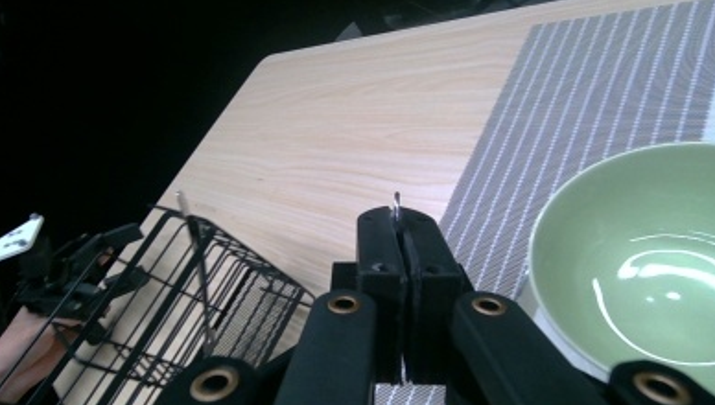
Distance of the spot at (688, 321) from the lens? Roughly is fine. -> 8 inches
Is the spot at (620, 115) in excess of 20 inches from the lens? -> nope
What's the straight distance from the spot at (255, 247) over to the spot at (620, 115)? Roughly is fine. -> 14 inches
From the camera, how far is the spot at (452, 109)? Roughly is fine. -> 16 inches
What distance separates the spot at (616, 164) from the spot at (688, 321)? Roughly is fine. -> 3 inches
Quick one: depth of the spot at (677, 122)? Roughly is fine. -> 11 inches
Which has more distance from the camera: the spot at (616, 164) or the spot at (255, 247)? -> the spot at (255, 247)
